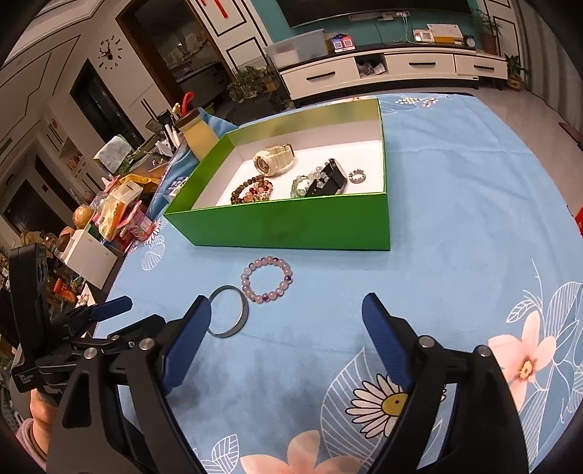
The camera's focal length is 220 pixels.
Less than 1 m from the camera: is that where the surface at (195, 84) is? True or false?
False.
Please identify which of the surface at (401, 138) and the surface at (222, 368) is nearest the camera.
surface at (222, 368)
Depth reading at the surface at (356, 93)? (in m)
1.51
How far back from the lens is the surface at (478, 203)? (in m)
0.18
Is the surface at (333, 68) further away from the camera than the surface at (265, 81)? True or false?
False.
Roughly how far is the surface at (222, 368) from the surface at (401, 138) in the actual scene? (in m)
0.39
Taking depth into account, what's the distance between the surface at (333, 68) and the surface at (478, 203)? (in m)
1.72
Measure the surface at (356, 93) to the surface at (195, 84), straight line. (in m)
2.38
